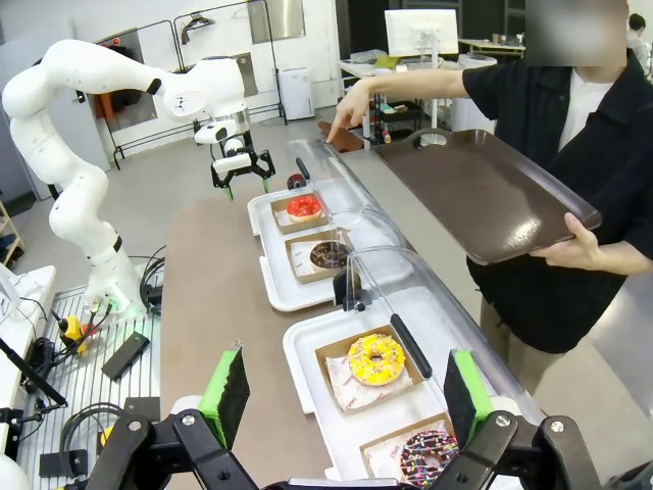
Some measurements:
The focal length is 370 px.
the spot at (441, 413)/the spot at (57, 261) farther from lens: the spot at (57, 261)
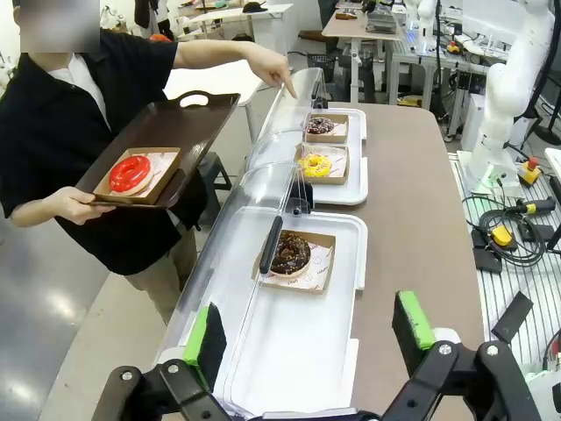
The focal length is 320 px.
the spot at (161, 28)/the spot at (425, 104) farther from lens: the spot at (161, 28)
